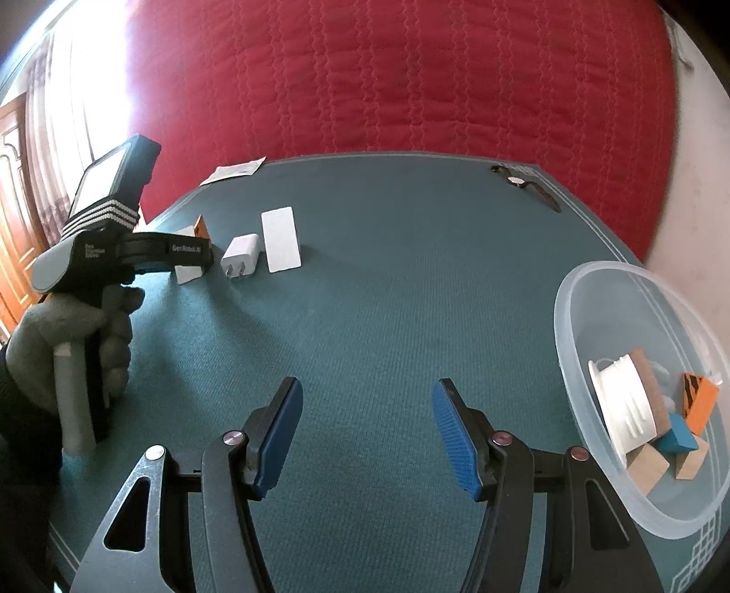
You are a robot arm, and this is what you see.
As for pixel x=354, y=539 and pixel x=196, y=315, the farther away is pixel x=196, y=315.
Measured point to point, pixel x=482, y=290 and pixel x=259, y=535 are 21.4cm apart.
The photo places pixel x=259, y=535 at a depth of 9.2cm.
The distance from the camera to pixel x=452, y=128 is 49.3cm.
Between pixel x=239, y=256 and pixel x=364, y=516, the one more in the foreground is pixel x=364, y=516.
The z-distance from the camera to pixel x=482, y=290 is 20.4cm.
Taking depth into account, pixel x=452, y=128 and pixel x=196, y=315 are 58.6cm apart.
